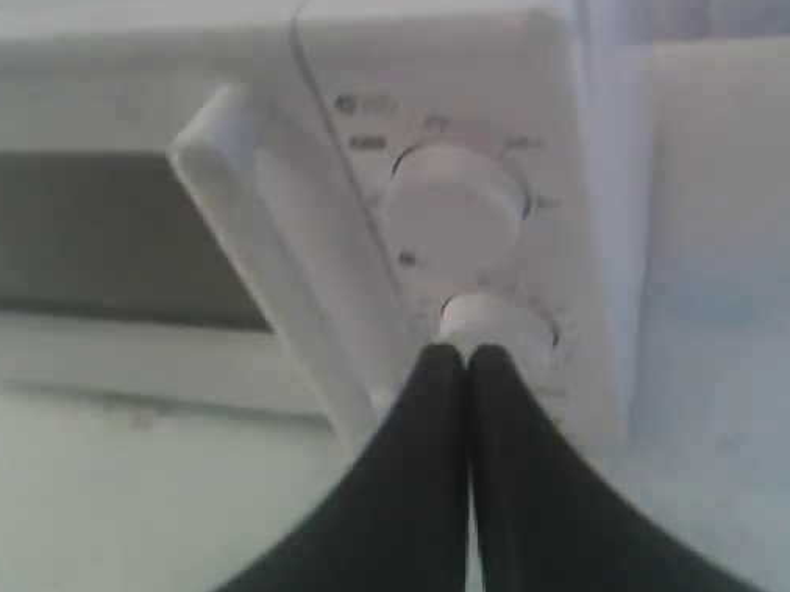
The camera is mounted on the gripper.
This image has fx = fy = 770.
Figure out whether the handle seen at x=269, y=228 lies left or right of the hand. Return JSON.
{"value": "left"}
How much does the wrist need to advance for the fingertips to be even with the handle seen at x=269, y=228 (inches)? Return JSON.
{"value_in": 5.1}
